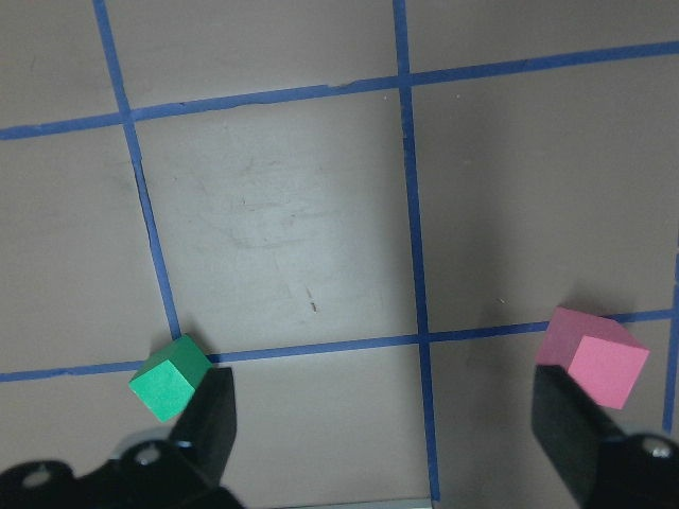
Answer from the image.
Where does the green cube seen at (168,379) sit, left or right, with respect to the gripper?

left

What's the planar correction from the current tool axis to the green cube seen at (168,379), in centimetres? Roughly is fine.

18 centimetres left / 13 centimetres down

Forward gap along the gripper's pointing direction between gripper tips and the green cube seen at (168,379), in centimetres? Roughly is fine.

25 centimetres

